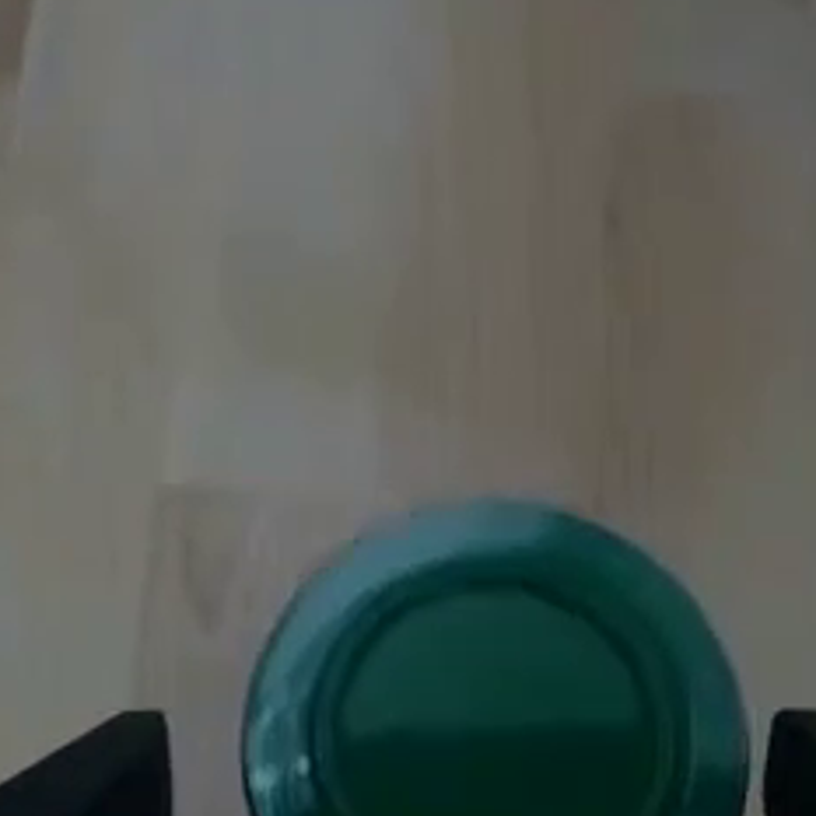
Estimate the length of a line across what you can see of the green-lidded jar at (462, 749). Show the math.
Physical span ≈ 4.5 cm
Edges: (243, 749), (747, 749)
Span in the image = 747 - 243 = 504 px
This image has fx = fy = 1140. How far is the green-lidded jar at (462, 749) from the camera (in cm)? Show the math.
Distance from the camera = focal length · physical span / span in the image = 1140 · 4.5 / 504 = 10.2 cm
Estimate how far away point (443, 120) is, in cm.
24.0
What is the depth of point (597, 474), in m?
0.217
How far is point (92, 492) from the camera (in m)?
0.223
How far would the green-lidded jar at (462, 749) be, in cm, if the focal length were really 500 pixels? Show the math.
Distance from the camera = focal length · physical span / span in the image = 500 · 4.5 / 504 = 4.5 cm
